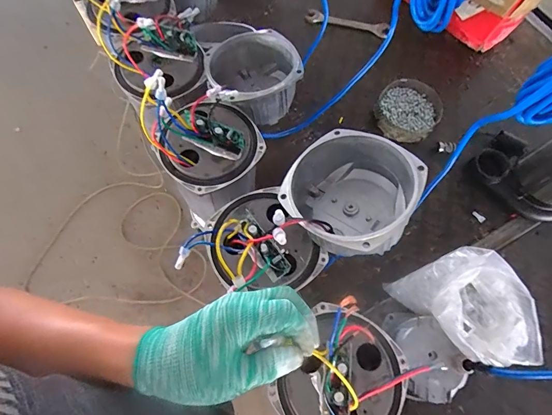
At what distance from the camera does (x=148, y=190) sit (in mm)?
1565

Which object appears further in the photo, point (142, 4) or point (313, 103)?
point (313, 103)

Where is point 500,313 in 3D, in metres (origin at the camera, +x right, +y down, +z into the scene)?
(0.362, 0.169, 0.533)

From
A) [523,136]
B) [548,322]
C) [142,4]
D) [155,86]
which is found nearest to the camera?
[155,86]

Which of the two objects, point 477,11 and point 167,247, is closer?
point 477,11

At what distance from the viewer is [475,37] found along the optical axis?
2.705ft

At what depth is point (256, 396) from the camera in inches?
49.24

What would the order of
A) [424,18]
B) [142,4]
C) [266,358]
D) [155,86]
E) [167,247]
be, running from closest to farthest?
[266,358] < [155,86] < [424,18] < [142,4] < [167,247]

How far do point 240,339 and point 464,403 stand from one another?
0.500 meters

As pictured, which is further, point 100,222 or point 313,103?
point 100,222

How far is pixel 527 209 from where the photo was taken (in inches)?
26.55

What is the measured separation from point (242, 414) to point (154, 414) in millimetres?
1117

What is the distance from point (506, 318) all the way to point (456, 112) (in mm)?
469

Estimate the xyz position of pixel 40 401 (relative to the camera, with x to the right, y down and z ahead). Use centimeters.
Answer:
(-14.9, 12.2, 21.0)

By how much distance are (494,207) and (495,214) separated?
0.015 m

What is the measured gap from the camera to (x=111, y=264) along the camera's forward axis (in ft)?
4.779

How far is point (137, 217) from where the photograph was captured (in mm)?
1516

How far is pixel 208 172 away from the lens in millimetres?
427

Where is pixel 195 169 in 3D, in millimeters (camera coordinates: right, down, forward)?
(-104, -48, 427)

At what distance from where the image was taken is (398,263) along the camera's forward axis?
2.091 ft

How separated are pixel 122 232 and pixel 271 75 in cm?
119.2

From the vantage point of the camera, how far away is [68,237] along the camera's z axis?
1.533 m

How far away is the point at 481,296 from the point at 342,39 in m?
0.650
